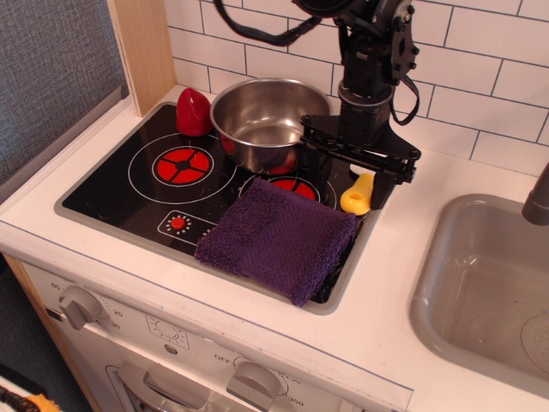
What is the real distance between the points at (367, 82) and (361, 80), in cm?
0.5
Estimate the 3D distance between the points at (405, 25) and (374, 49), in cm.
3.0
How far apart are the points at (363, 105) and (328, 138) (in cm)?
7.5
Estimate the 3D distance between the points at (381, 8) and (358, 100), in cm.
8.1
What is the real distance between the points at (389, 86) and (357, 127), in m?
0.039
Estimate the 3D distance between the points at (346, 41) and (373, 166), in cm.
10.8
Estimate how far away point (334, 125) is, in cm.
43.4
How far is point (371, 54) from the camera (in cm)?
36.1
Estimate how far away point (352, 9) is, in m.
0.278
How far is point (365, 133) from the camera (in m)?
0.405
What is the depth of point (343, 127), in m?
0.413
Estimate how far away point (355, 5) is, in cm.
27.6
